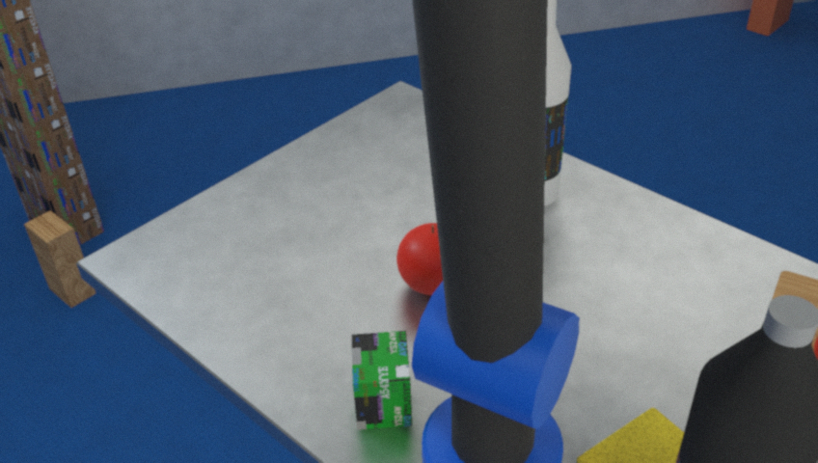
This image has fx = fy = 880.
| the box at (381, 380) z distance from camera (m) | 0.826 |
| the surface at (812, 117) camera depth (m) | 2.936 |
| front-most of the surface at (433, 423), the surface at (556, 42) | surface at (433, 423) |
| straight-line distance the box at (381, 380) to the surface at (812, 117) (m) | 2.573 |
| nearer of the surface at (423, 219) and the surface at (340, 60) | surface at (423, 219) |
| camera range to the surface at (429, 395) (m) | 0.899 |
